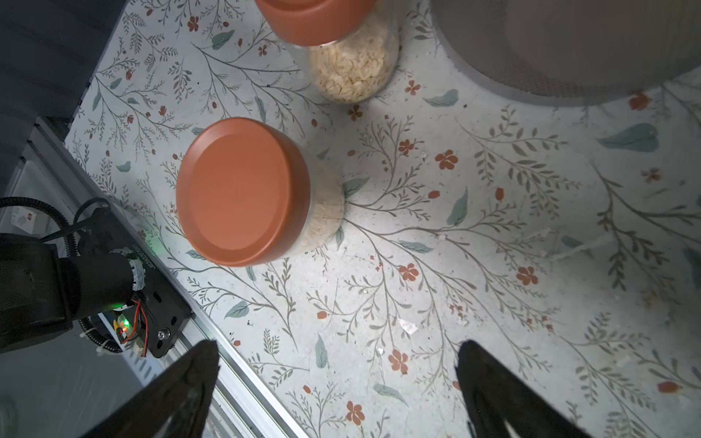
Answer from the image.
The point at (x=188, y=72) appears at a camera distance of 29 centimetres.
The point at (x=439, y=253) lies at roughly 21 centimetres from the camera.
Looking through the camera, the point at (x=610, y=311) is about 18 centimetres away.
Of the point at (x=334, y=392) and the point at (x=294, y=185), nearest the camera position is the point at (x=294, y=185).
